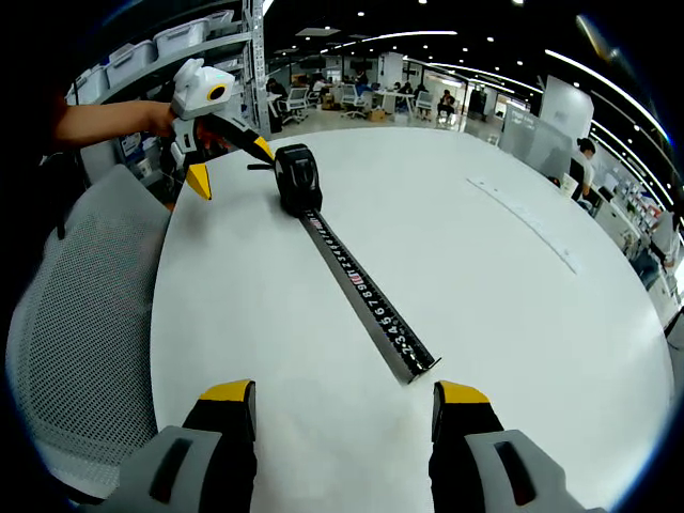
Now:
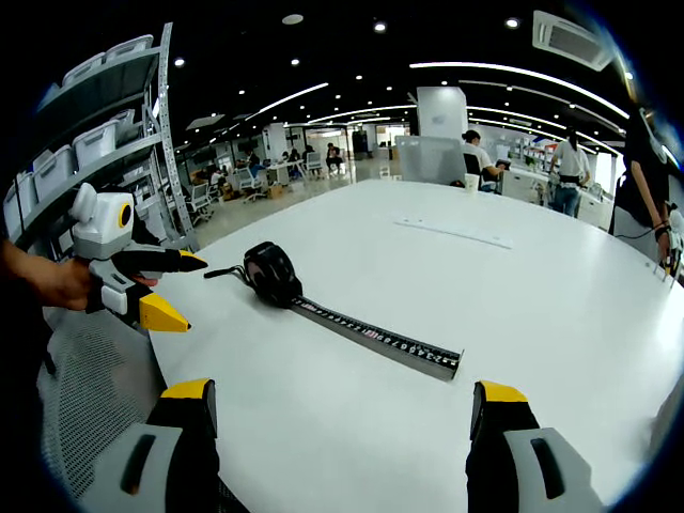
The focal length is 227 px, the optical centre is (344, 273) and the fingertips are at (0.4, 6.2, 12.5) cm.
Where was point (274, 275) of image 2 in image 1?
[292, 178]
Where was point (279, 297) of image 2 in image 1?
[291, 203]
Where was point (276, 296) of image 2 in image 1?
[289, 200]
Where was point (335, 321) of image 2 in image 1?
[331, 247]
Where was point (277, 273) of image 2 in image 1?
[295, 176]
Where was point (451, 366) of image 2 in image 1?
[415, 369]
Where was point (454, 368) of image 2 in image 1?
[418, 373]
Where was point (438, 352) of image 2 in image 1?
[413, 341]
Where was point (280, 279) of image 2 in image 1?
[297, 184]
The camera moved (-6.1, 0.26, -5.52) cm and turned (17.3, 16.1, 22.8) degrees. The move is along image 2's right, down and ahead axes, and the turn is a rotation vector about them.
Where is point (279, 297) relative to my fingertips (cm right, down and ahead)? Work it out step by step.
In image 1: (291, 203)
Lens distortion: small
Without the rotation = (291, 203) rotated by (-17.3, -16.1, -22.8) degrees = (209, 310)
Disparity in x = 209 - 279 = -70 px
Pixels from centre = 209 - 344 = -135 px
Depth = (focal length × move right - pixels from centre × move ahead) / disparity = (227 × (-6.1) - (-135) × (-5.52)) / (-70) = (-1384.7 - 745.2) / (-70) = -2129.9 / (-70) = 30.4 cm
Right of the camera ≈ -9.0 cm
Down from the camera ≈ 3.4 cm
Offset = (right, down, depth) - fingertips = (-9.0, 3.4, 30.4) - (0.4, 6.2, 12.5) = (-9.4, -2.8, 17.9) cm
Between the fingers? no
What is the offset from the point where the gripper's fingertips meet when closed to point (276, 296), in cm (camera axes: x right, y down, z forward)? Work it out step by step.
In image 1: (289, 200)
Lens distortion: small
Without the rotation = (289, 200) rotated by (-17.3, -16.1, -22.8) degrees = (206, 307)
Disparity in x = 206 - 276 = -70 px
Pixels from centre = 206 - 344 = -138 px
Depth = (focal length × move right - pixels from centre × move ahead) / disparity = (227 × (-6.1) - (-138) × (-5.52)) / (-70) = (-1384.7 - 761.76) / (-70) = -2146.46 / (-70) = 30.7 cm
Right of the camera ≈ -9.6 cm
Down from the camera ≈ 3.3 cm
Offset = (right, down, depth) - fingertips = (-9.6, 3.3, 30.7) - (0.4, 6.2, 12.5) = (-10.0, -2.9, 18.2) cm
Between the fingers? no
